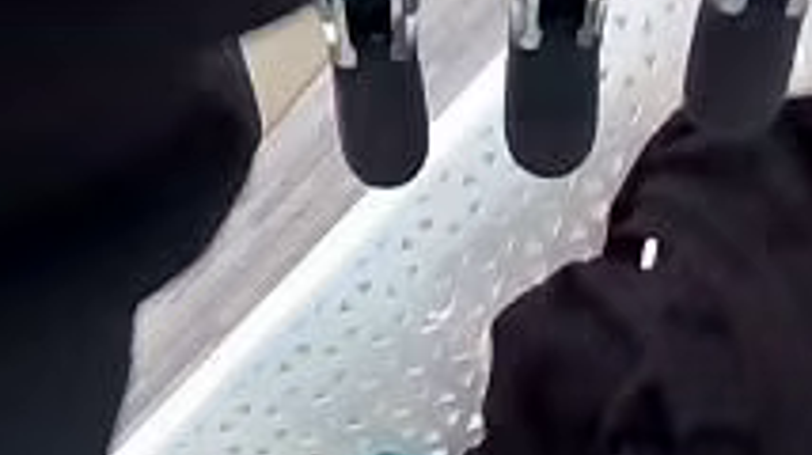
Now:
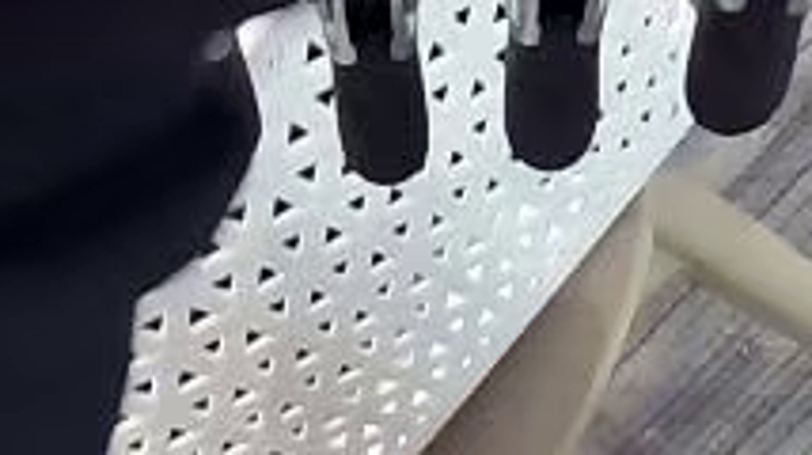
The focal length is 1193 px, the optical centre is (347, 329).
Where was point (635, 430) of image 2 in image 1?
out of view
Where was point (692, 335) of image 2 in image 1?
out of view
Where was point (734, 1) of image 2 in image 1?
on the gripper
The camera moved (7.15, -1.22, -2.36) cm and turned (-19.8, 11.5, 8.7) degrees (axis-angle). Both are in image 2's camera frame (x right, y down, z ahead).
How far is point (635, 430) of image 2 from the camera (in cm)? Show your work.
Match in image 1: out of view, so can't triangulate
Depth ≈ 71.3 cm
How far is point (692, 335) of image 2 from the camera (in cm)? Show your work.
Match in image 1: out of view, so can't triangulate
Depth ≈ 70.0 cm
